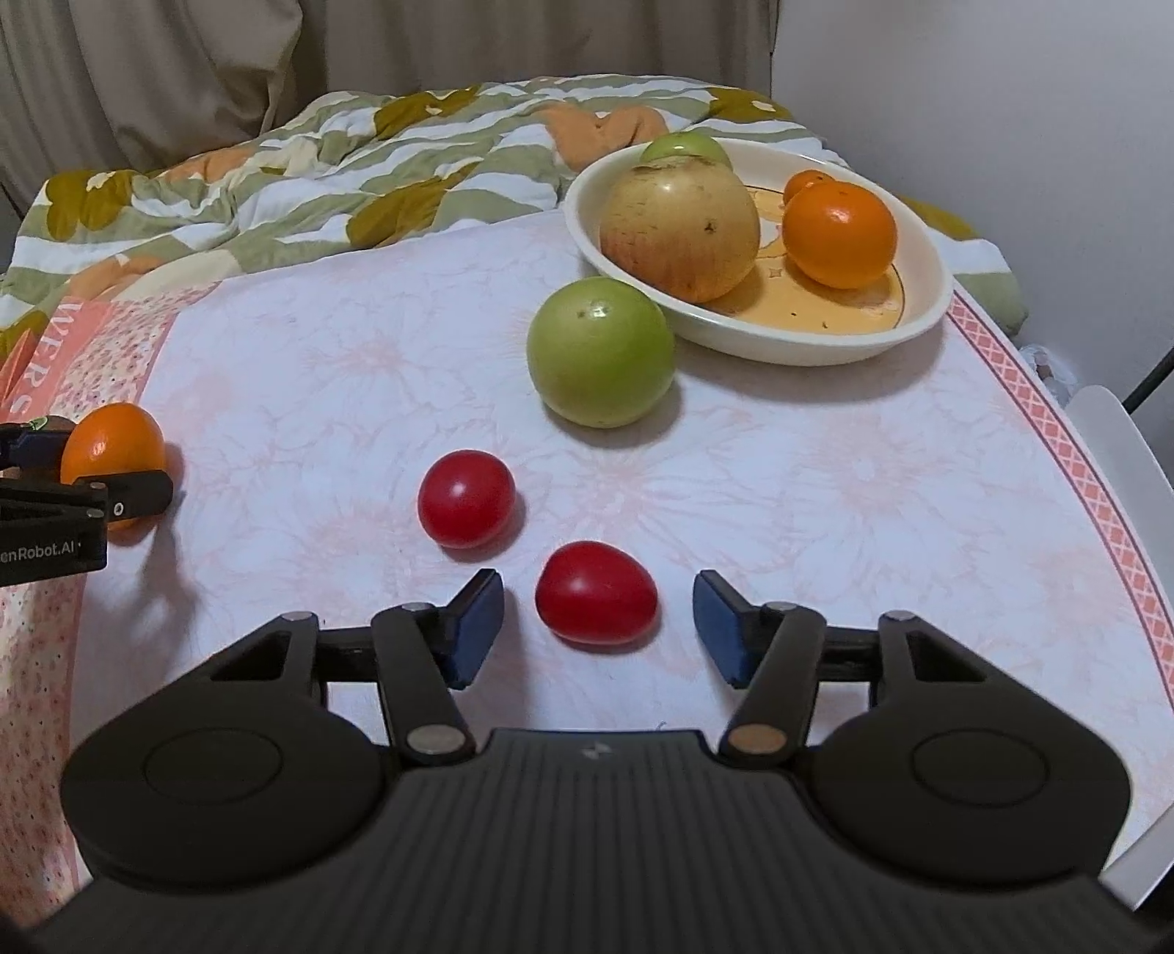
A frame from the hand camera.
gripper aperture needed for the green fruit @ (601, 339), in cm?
The breadth of the green fruit @ (601, 339) is about 5.1 centimetres.
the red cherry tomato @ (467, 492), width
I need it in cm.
The real-world width of the red cherry tomato @ (467, 492) is close to 3.1 centimetres.
